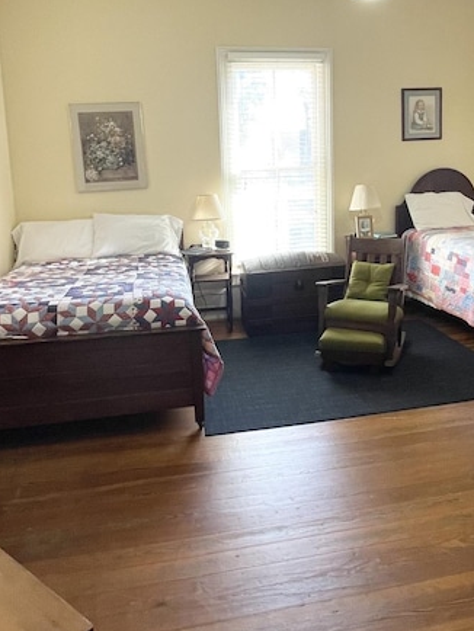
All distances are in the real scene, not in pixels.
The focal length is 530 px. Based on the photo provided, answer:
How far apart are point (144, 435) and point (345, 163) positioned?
10.5ft

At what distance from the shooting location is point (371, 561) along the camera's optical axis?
2038 millimetres

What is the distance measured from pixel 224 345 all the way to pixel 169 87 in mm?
2297

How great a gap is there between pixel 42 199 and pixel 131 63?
1.42 meters

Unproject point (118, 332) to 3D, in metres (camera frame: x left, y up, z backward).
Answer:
(0.60, -0.06, -2.83)

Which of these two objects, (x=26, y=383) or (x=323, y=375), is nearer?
(x=26, y=383)

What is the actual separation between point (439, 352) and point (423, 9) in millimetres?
3261

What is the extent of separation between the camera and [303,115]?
4.77 meters

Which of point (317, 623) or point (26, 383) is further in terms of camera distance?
point (26, 383)

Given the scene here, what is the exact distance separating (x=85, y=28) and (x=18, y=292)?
2.54 metres

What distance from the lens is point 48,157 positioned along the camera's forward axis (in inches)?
179

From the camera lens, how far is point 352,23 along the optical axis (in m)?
4.58

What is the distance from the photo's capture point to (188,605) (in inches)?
75.4

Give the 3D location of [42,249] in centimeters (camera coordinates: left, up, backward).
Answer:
(157, 57, -439)

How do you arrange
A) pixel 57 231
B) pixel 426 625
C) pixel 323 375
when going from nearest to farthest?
pixel 426 625 < pixel 323 375 < pixel 57 231

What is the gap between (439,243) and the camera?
4320mm

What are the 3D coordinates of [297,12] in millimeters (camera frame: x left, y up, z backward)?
(-553, 2773, -4497)

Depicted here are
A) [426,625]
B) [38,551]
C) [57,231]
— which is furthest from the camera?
[57,231]

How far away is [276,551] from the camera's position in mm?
2124

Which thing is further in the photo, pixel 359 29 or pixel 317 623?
pixel 359 29

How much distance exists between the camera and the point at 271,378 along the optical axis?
362 cm

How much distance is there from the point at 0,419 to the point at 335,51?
4039mm

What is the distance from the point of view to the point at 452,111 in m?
4.93
